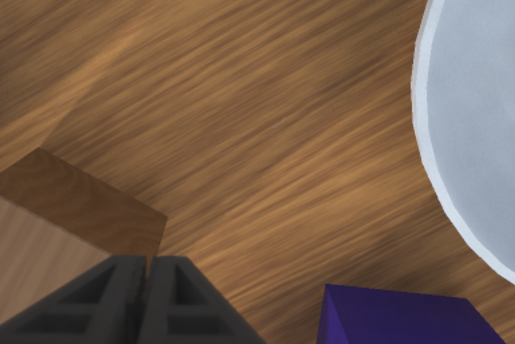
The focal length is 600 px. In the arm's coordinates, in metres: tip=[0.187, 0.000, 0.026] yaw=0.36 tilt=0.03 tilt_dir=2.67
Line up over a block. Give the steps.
Block: at (28, 246)
Going straight down, the gripper lands at: (189, 150)
Gap right in the picture: about -0.043 m
Gap up in the picture: about -0.018 m
Picture right, in the arm's axes = (cos(yaw), sin(yaw)) = (cos(0.36), sin(0.36)) = (0.936, 0.352)
Picture up, in the arm's axes = (-sin(yaw), cos(yaw)) = (-0.352, 0.936)
Move = gap right * picture right + gap up * picture up = -0.043 * (0.936, 0.352) + (-0.018) * (-0.352, 0.936) = (-0.034, -0.032) m
Target = tip + move = (0.187, 0.000) + (-0.034, -0.032) = (0.153, -0.032) m
Distance to move = sqrt((-0.034)^2 + (-0.032)^2) = 0.047 m
Already lined up (within 0.02 m)? 0.047 >= 0.02, so no
